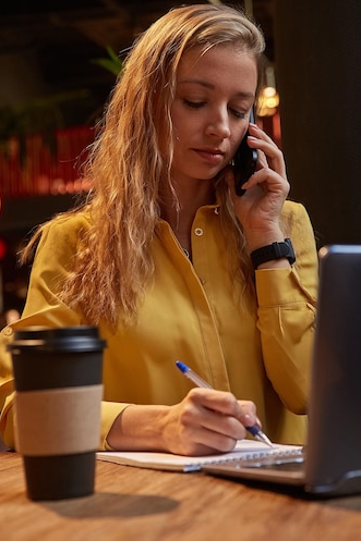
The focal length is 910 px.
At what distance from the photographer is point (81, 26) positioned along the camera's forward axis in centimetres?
1131

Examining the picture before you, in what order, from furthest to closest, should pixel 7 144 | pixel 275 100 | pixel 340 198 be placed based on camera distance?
pixel 7 144 > pixel 275 100 > pixel 340 198

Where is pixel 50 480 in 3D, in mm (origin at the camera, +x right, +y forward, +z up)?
(-156, 1101, -254)

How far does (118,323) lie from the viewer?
1837mm

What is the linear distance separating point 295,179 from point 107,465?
139cm

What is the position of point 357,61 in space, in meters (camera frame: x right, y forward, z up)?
(0.48, 2.44, 0.56)

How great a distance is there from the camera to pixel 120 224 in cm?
192

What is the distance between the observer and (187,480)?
1.24m

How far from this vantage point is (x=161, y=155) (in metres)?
1.99

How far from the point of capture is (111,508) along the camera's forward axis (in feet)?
3.46

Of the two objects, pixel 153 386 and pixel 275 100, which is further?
pixel 275 100

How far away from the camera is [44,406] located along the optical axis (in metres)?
1.07

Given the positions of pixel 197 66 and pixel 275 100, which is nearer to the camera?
pixel 197 66

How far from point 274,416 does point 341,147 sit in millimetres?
832

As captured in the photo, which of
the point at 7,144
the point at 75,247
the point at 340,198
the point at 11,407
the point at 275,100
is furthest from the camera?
the point at 7,144

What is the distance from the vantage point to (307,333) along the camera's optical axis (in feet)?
6.24

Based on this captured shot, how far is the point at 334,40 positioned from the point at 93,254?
1024 millimetres

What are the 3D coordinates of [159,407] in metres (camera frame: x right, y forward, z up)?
(-0.03, 1.51, -0.23)

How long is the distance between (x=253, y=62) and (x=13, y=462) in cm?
98

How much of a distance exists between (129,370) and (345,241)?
0.83 meters

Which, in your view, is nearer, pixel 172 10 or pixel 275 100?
pixel 172 10

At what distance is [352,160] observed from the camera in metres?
2.43

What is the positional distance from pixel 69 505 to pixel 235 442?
1.31ft
